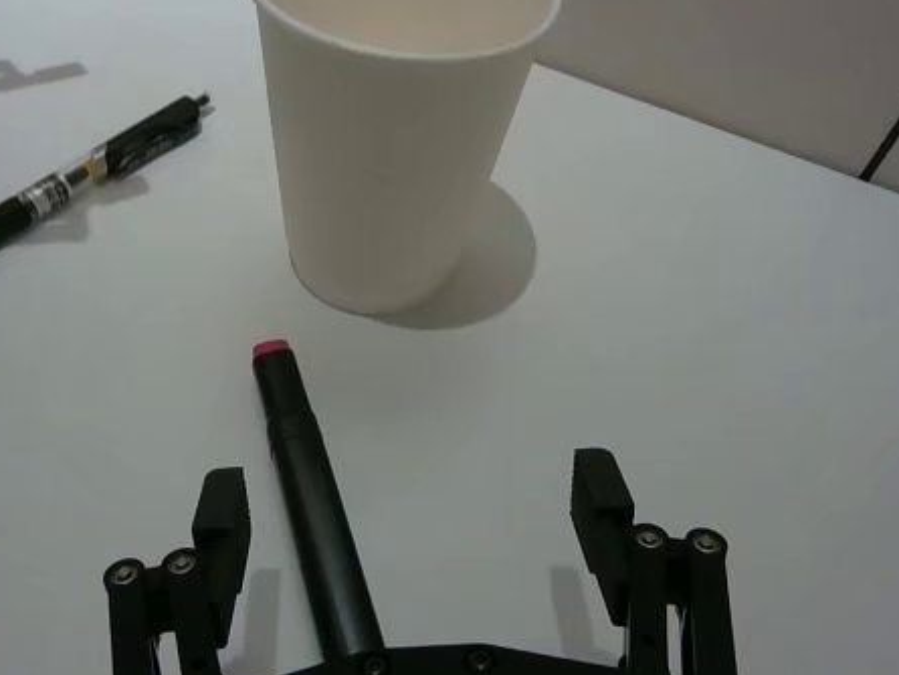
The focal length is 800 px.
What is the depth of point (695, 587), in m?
0.139
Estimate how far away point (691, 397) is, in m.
0.271
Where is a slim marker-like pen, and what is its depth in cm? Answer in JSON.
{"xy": [302, 486], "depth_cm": 22.2}
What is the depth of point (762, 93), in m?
0.360
